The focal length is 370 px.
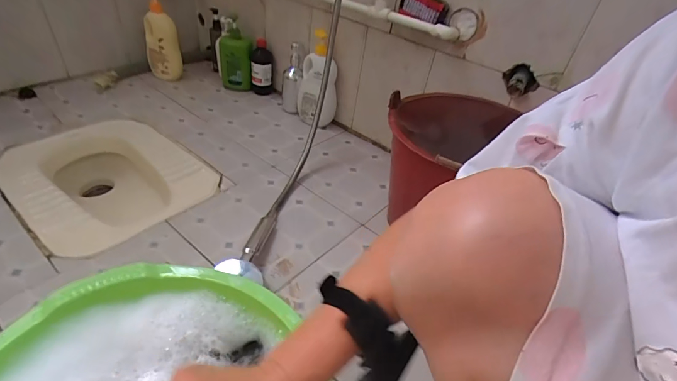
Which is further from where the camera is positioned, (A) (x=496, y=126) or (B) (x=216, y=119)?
(B) (x=216, y=119)

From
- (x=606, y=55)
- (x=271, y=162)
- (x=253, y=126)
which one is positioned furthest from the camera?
(x=253, y=126)

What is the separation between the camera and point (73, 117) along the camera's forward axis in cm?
103.1

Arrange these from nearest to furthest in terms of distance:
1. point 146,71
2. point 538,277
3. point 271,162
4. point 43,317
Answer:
point 538,277 → point 43,317 → point 271,162 → point 146,71

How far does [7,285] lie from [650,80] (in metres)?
0.867

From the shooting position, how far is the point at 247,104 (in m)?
1.178

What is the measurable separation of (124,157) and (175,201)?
0.270 m

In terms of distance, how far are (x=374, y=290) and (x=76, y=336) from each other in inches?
13.08

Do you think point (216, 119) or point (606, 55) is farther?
point (216, 119)

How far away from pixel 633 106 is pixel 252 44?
111.3 cm

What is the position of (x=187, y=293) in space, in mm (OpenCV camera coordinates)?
(-191, 131, 459)

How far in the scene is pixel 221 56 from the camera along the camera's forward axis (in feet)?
3.862

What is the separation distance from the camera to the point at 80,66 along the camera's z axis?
117.4cm

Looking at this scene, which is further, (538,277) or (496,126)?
(496,126)

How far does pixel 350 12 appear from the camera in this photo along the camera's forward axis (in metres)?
0.921

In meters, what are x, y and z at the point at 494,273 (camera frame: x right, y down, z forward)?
(0.082, 0.044, 0.193)

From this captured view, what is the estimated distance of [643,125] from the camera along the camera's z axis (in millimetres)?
205

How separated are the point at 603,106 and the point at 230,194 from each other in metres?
0.747

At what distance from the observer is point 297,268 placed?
27.93 inches

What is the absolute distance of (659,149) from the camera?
0.652ft

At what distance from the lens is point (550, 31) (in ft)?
2.317

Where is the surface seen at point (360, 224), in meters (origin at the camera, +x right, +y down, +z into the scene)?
(0.050, 0.078, 0.832)

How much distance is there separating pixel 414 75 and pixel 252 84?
1.844ft
